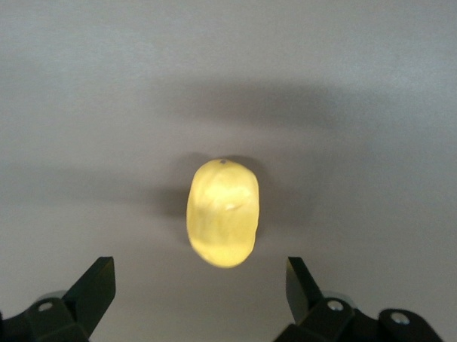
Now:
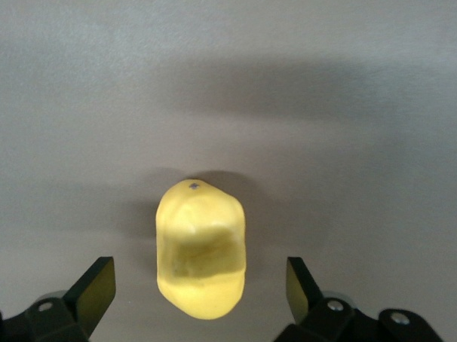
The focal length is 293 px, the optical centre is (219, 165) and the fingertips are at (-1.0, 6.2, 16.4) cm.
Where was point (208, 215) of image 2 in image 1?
[236, 181]
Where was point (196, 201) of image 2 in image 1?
[227, 171]
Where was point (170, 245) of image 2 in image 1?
[207, 206]
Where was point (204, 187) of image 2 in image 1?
[231, 163]
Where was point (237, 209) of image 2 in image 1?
[254, 180]
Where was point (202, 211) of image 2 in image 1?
[231, 178]
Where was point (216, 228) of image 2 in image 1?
[243, 192]
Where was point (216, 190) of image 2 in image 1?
[240, 165]
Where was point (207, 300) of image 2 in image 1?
[229, 250]
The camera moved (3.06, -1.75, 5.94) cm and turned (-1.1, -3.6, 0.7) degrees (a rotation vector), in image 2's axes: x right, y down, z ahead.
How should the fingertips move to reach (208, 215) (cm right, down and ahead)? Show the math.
In image 1: (236, 181)
Lens distortion: small
Without the rotation = (236, 181) rotated by (1.1, 3.6, -0.7) degrees = (255, 175)
Disparity in x = 255 - 208 = 47 px
Pixels from centre = 255 - 219 = 36 px
Depth = (focal length × move right - pixels from centre × move ahead) / disparity = (293 × 3.06 - 36 × 5.94) / 47 = (896.58 - 213.84) / 47 = 682.74 / 47 = 14.5 cm
Right of the camera = (x - centre x) × depth / focal length = (208 - 219) × 14.5 / 293 = -0.5 cm
Down from the camera = (y - centre y) × depth / focal length = (215 - 165) × 14.5 / 293 = 2.5 cm
Offset = (right, down, depth) - fingertips = (-0.5, 2.5, 14.5) - (-1.0, 6.2, 16.4) = (0.5, -3.7, -1.9) cm
Between the fingers? no
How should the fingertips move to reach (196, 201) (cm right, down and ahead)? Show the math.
In image 1: (227, 171)
Lens distortion: small
Without the rotation = (227, 171) rotated by (1.1, 3.6, -0.7) degrees = (246, 165)
Disparity in x = 246 - 196 = 50 px
Pixels from centre = 246 - 219 = 27 px
Depth = (focal length × move right - pixels from centre × move ahead) / disparity = (293 × 3.06 - 27 × 5.94) / 50 = (896.58 - 160.38) / 50 = 736.2 / 50 = 14.7 cm
Right of the camera = (x - centre x) × depth / focal length = (196 - 219) × 14.7 / 293 = -1.2 cm
Down from the camera = (y - centre y) × depth / focal length = (201 - 165) × 14.7 / 293 = 1.8 cm
Offset = (right, down, depth) - fingertips = (-1.2, 1.8, 14.7) - (-1.0, 6.2, 16.4) = (-0.2, -4.4, -1.7) cm
Between the fingers? no
